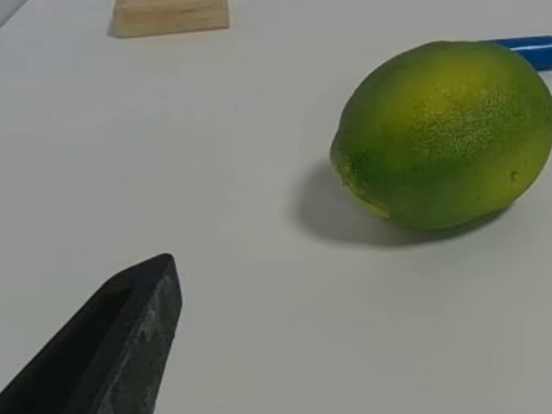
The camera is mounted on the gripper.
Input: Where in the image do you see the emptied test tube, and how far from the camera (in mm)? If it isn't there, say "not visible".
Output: not visible
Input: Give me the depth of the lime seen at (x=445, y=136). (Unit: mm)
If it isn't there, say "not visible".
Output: 283
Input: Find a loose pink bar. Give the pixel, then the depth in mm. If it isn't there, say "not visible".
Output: not visible
